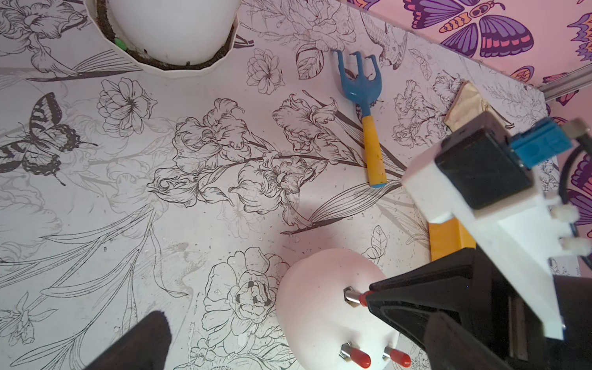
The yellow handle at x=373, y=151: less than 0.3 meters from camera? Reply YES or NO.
NO.
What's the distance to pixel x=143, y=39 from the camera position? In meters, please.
~0.276 meters.
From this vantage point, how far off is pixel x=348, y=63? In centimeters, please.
~42.8 centimeters.
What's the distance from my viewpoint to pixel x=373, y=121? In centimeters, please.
~40.0 centimeters.
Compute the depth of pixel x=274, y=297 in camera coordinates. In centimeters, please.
~31.5 centimeters.
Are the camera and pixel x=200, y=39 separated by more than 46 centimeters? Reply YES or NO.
NO.
